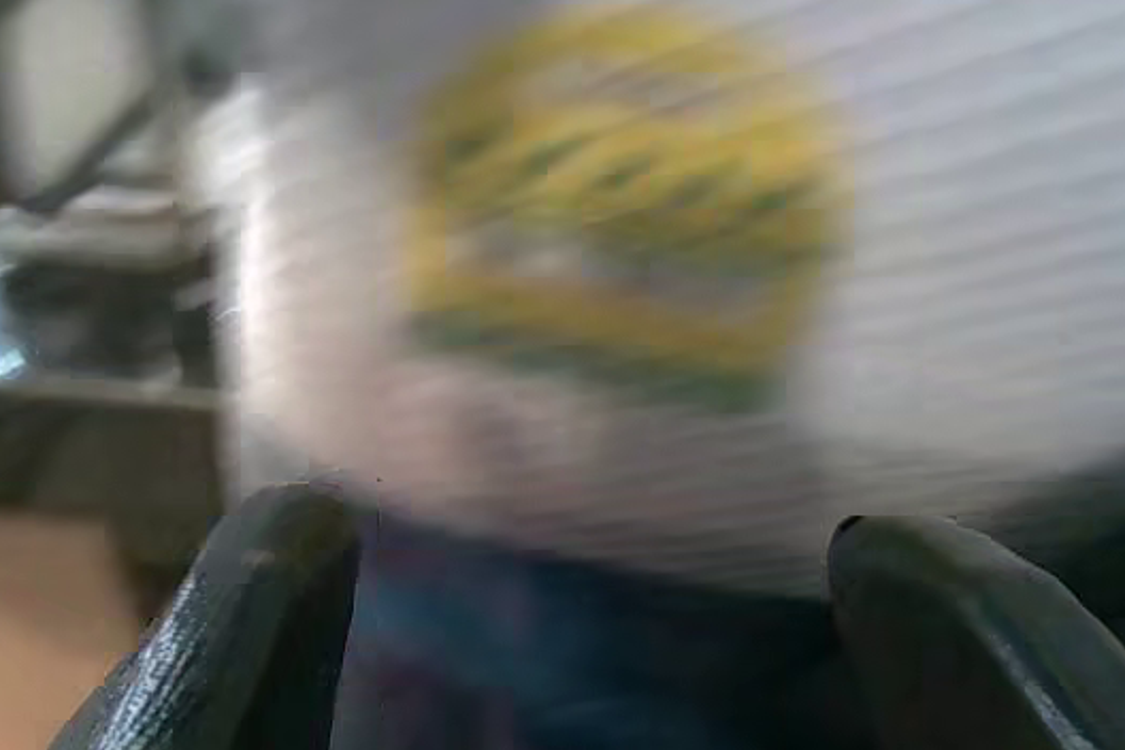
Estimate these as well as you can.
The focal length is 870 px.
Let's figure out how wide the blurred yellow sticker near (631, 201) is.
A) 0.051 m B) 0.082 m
B
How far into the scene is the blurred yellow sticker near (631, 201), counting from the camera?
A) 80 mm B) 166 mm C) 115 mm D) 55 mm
B
